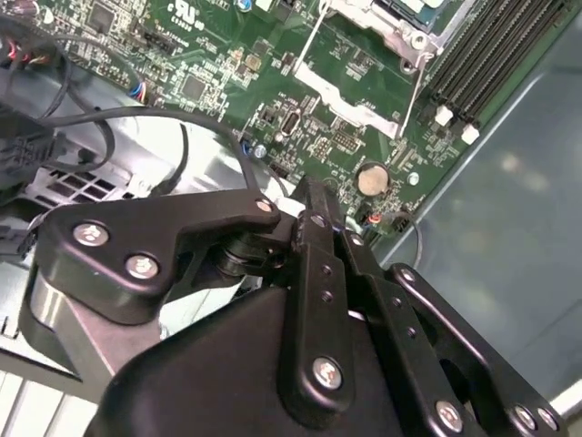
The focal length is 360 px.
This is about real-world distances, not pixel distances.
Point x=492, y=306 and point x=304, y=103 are 149 mm apart.
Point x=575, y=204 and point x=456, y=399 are 124 mm apart.
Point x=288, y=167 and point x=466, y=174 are 112 mm apart.
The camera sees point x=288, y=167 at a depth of 236 mm.
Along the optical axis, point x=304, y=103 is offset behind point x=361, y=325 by 128 mm.
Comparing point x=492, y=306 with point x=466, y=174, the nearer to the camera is point x=492, y=306.
